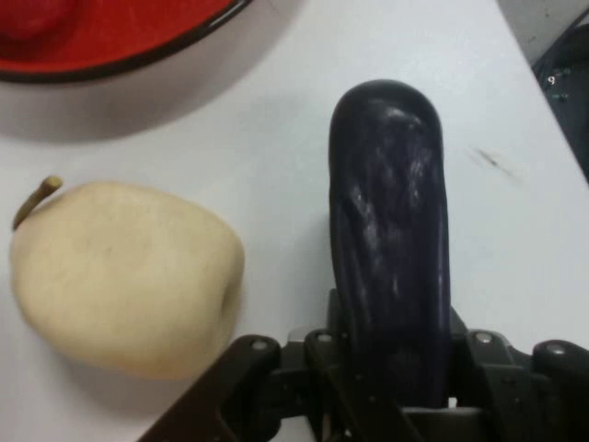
How far is point column 511, row 340 from me, looking through this camera in millimetres? Answer in JSON. -> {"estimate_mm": 234}
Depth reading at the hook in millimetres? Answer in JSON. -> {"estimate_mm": null}
Can you see the pear? Answer in JSON. -> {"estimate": true}
Does the photo show an eggplant? Answer in JSON. -> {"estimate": true}
Point column 202, row 271 vs point column 375, row 154, which is nearer the lens? Answer in JSON. -> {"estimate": "point column 375, row 154"}
